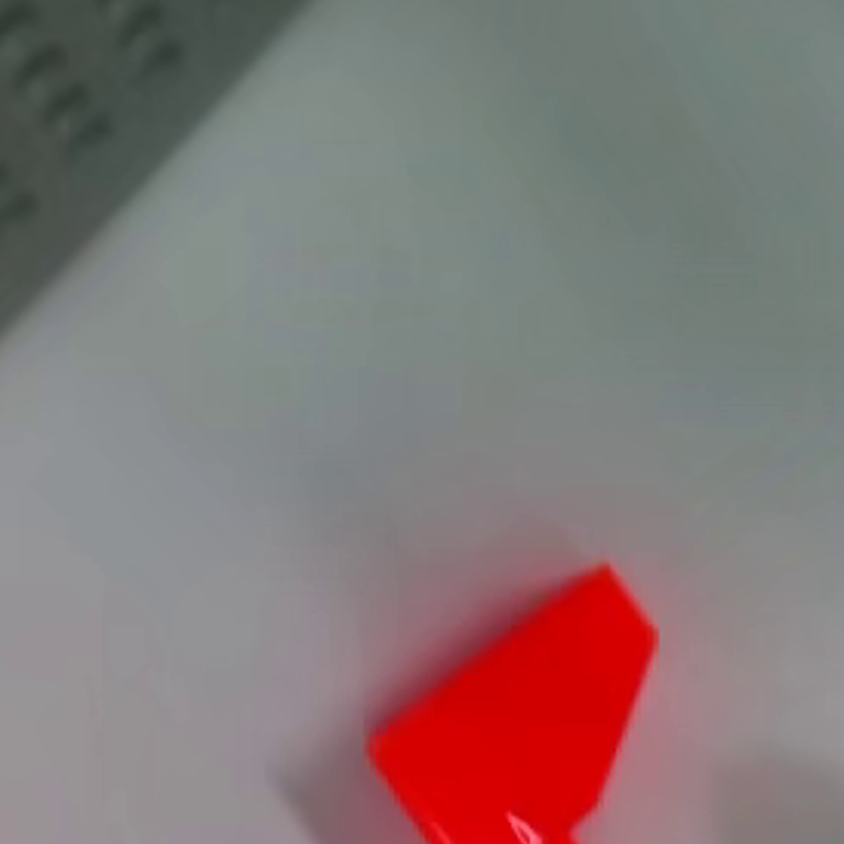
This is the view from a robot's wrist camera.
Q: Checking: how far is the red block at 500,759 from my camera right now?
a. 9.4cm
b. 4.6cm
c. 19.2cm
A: c
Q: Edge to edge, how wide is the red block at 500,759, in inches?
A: 0.7in
